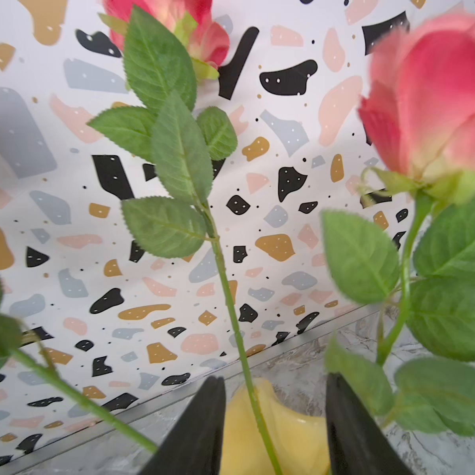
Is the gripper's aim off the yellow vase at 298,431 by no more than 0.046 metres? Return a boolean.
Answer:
false
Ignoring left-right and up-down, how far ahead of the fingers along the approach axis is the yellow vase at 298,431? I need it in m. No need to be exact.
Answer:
0.04 metres
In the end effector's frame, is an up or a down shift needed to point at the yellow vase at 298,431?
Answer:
down
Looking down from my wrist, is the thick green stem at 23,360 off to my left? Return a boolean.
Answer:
true
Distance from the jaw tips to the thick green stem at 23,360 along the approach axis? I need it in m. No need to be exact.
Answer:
0.04 metres
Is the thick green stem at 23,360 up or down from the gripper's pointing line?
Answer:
down
